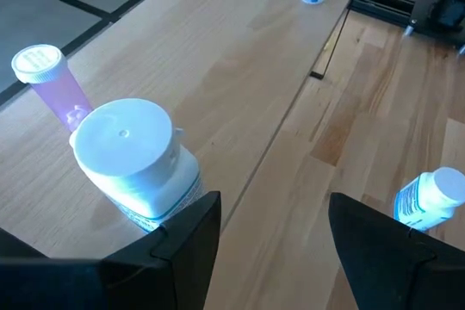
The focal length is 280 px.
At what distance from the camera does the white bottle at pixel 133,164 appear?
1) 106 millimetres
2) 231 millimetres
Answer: 1
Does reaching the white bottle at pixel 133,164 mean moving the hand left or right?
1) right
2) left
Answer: 2
